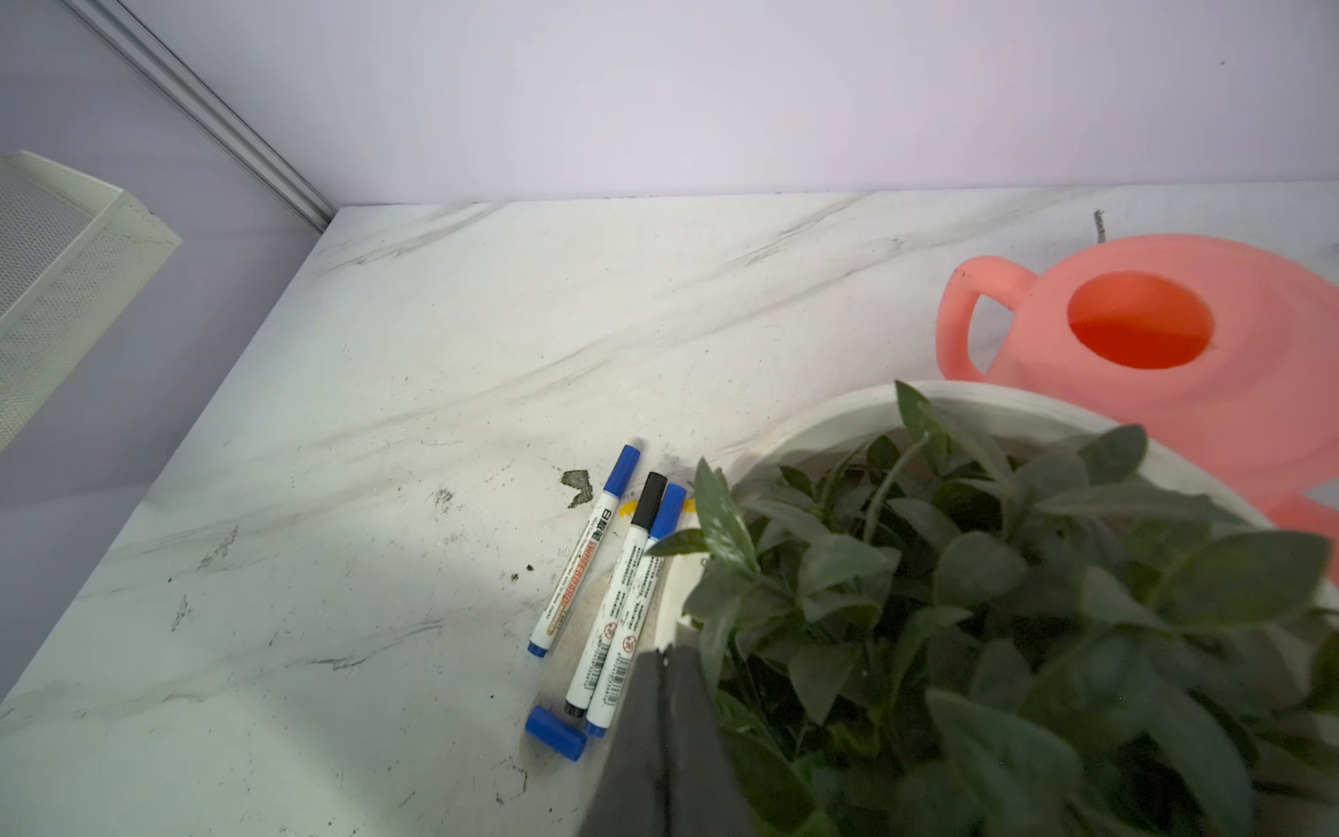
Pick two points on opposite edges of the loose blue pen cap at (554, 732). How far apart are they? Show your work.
True span ~ 3.6 cm
Edge pixels: (528, 717), (584, 750)
Span in the image = sqrt((584 - 528)**2 + (750 - 717)**2) = 65 px
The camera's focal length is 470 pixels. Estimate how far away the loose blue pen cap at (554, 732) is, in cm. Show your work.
Depth = focal length * true span / span in the image = 470 * 3.6 / 65 = 26.0 cm
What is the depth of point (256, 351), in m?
0.568
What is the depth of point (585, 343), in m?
0.403
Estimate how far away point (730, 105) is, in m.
0.355
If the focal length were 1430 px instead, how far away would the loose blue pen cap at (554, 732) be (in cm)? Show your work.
Depth = focal length * true span / span in the image = 1430 * 3.6 / 65 = 79.2 cm
